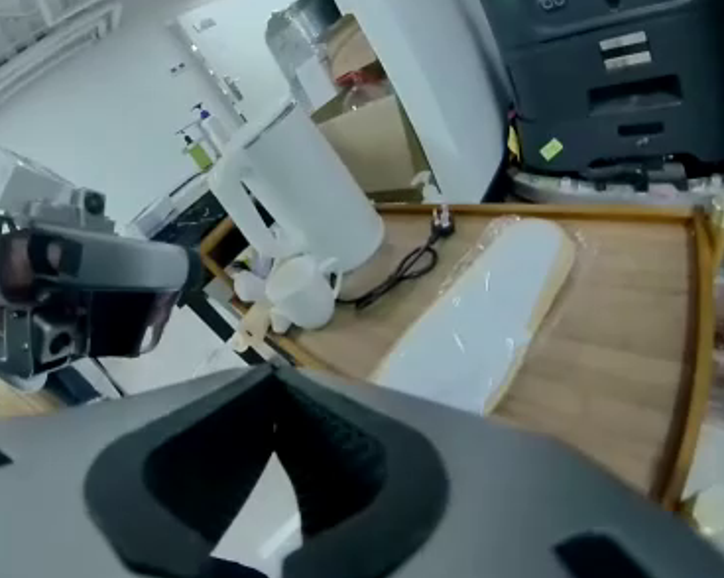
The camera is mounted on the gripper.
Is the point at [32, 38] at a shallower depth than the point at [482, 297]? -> no
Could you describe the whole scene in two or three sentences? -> A dark gripper occupies the foreground, with a wood-toned surface with a raised rim beyond it holding several items, including a large white jug and a plastic-wrapped elongated object. Another piece of robotic equipment is visible on the left, and a large dark case or cabinet stands at the upper right. The background is an indoor room with pale walls, a cardboard box and some pump bottles.
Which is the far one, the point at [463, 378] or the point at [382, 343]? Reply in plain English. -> It would be the point at [382, 343].
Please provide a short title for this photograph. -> Robot Gripper Beside a Wooden Tray
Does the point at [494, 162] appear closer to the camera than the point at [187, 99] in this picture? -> yes
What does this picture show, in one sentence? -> The picture shows a close view from a gripper facing a wooden surface that holds a white kettle-like jug, a black power cord and a pale, elongated item in clear plastic wrapping.
